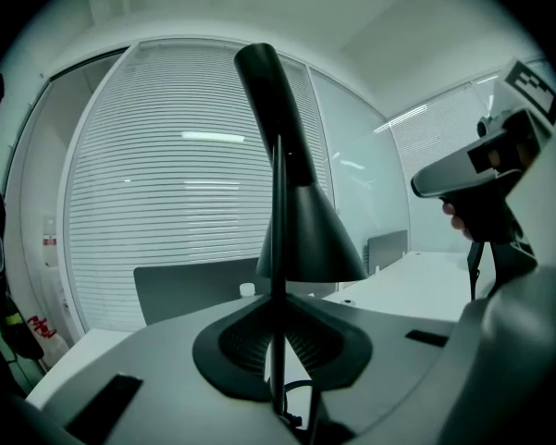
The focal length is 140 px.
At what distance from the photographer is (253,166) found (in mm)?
524

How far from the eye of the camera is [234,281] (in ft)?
1.410

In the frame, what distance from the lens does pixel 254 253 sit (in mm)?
492

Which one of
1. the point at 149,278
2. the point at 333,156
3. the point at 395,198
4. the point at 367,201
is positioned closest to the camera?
the point at 149,278

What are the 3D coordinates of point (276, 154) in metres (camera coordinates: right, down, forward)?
(-0.001, -0.059, 0.114)

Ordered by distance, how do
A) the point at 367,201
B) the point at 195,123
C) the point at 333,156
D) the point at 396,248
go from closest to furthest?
the point at 195,123
the point at 333,156
the point at 367,201
the point at 396,248

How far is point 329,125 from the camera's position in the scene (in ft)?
2.448

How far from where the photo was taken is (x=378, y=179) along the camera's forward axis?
3.070ft

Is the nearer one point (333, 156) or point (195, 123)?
point (195, 123)

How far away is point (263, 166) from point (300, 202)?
0.471 metres

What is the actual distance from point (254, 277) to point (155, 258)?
34.0 cm

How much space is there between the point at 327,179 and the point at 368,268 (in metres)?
0.588

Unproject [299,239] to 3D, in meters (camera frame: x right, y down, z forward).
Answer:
(0.018, 0.014, 0.118)

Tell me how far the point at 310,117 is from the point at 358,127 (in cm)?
52.9

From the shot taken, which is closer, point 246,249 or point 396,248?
point 246,249

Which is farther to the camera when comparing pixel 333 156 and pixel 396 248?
pixel 396 248

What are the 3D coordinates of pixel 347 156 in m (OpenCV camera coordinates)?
(0.433, -0.411, 0.781)

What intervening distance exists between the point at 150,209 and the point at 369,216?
1122mm

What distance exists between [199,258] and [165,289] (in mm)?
149

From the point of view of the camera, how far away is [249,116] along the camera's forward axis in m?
0.531

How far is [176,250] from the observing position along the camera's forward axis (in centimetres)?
38.5

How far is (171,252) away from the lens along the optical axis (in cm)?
37.7

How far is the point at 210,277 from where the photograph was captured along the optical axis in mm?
400
